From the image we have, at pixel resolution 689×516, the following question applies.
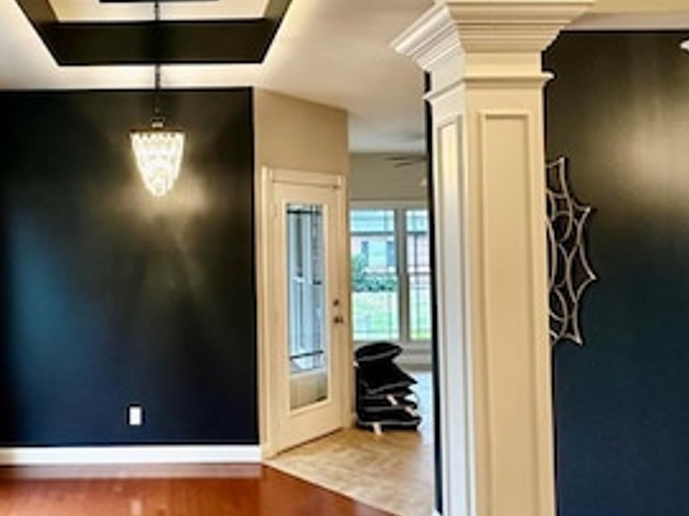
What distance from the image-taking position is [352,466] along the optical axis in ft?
18.6

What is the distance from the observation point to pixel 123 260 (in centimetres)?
543

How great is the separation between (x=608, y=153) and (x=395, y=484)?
10.9ft

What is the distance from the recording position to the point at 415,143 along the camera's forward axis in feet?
30.9

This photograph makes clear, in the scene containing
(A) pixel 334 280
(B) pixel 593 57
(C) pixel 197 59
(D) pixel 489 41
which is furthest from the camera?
(A) pixel 334 280

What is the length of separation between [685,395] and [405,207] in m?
8.55

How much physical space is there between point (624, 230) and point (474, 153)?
1.10 m

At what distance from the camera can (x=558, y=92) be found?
2768mm

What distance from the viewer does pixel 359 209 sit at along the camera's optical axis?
1066 cm

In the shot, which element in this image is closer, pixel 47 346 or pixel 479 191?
pixel 479 191

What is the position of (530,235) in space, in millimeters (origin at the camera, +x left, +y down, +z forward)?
(-355, -51, 1667)

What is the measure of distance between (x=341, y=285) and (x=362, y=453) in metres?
1.45

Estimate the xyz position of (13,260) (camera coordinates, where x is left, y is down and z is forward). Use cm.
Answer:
(244, 2, 524)

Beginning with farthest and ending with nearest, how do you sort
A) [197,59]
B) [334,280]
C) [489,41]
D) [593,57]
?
[334,280] → [197,59] → [593,57] → [489,41]

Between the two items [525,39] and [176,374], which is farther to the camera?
[176,374]

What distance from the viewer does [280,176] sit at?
5.91m

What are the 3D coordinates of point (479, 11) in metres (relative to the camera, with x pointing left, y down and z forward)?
(-0.25, -0.49, 1.59)

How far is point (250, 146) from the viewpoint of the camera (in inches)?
223

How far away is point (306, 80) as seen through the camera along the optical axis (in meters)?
5.51

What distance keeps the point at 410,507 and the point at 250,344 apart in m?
1.59

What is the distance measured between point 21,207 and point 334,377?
2994mm

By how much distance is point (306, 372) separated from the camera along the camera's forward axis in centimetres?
634

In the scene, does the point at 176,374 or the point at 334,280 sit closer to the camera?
the point at 176,374
